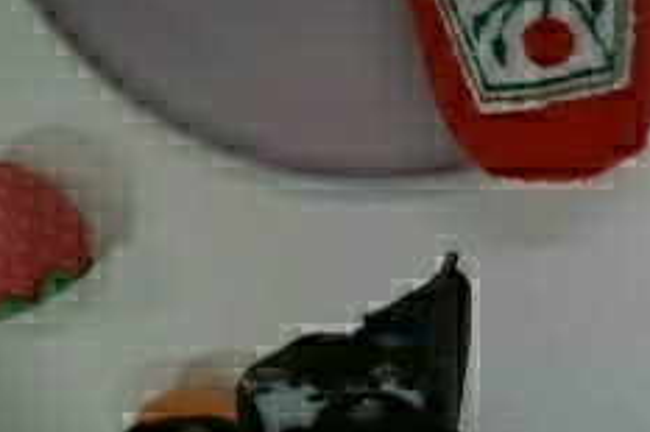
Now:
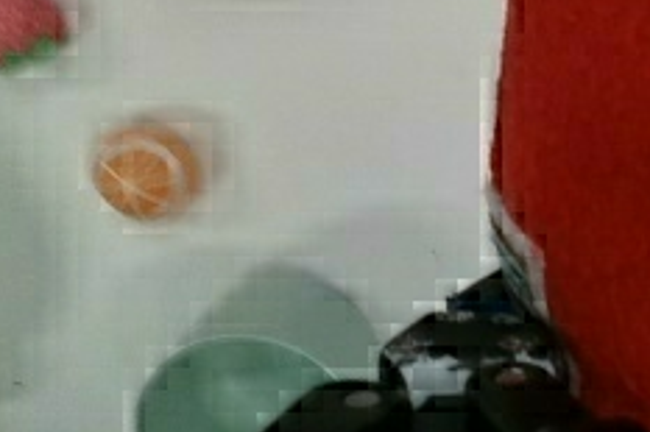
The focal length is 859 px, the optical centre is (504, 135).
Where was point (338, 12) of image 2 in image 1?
out of view
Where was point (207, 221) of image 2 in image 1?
out of view
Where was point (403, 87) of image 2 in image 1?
out of view
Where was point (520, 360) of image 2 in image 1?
on the gripper
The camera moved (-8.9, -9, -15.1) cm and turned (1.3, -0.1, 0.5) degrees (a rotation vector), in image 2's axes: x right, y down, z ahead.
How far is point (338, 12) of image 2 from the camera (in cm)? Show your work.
In image 1: out of view, so can't triangulate
Estimated depth ≈ 45.3 cm
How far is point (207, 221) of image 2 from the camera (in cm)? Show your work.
In image 1: out of view, so can't triangulate
Estimated depth ≈ 44.0 cm
